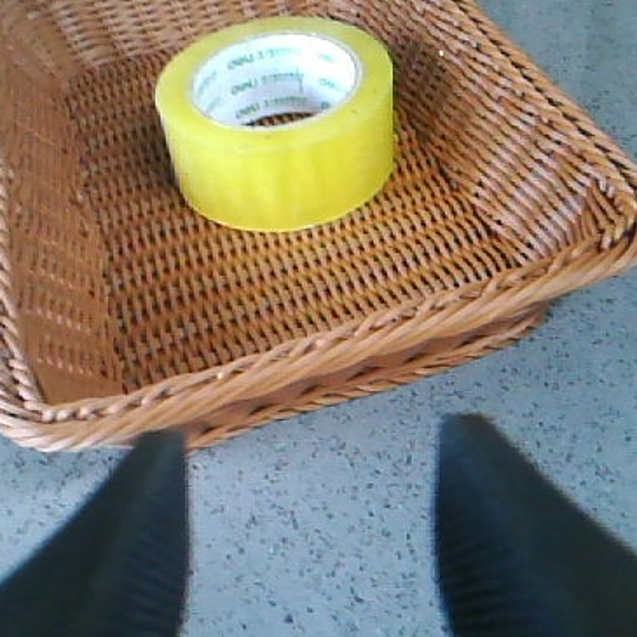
When packing a bag, which of the tape or the brown wicker basket near (x=131, y=315) is the bulkier item to fit in?
[A] the brown wicker basket
[B] the tape
Answer: A
If a lidar swept both from the same distance, which of the brown wicker basket near (x=131, y=315) or the tape would it hit with more beams?
[A] the brown wicker basket
[B] the tape
Answer: A
If I pad the canvas so the brown wicker basket near (x=131, y=315) ends up centred, which side needs the extra padding, left or right?
[A] left
[B] right
Answer: A
